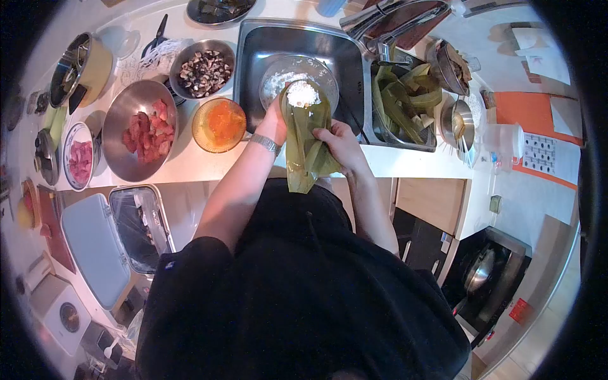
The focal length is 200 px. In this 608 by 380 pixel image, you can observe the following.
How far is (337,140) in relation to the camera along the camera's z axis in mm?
321

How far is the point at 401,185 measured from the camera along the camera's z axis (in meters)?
1.410

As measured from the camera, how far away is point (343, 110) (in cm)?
61.6

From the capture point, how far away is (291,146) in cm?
31.6

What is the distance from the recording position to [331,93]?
0.610 meters

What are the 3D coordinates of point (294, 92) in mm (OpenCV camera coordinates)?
(-6, -193, 344)

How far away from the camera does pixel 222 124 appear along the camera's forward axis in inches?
16.48

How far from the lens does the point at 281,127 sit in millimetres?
343

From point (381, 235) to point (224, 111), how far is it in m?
0.427

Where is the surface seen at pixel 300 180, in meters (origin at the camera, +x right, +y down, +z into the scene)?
(0.005, -0.018, 0.320)

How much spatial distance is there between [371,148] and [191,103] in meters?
0.541

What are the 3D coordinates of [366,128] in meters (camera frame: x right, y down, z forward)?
(0.221, -0.201, 0.572)

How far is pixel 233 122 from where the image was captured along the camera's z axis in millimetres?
425

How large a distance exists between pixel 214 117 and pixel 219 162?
0.121 m

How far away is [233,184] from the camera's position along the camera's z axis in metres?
0.308
